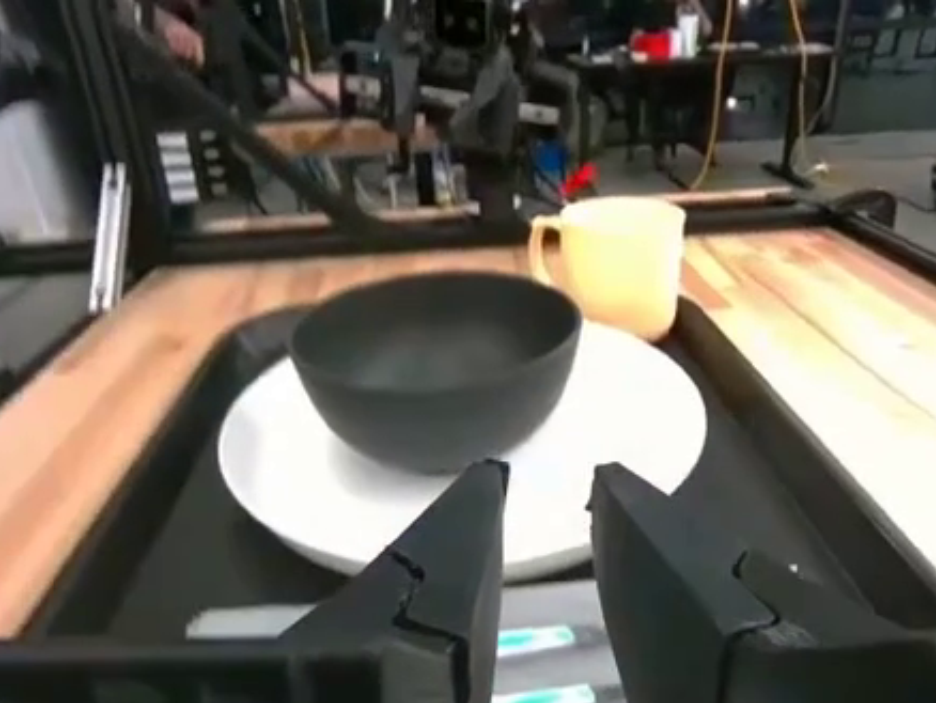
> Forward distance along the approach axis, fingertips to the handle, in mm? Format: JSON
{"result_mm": 436}
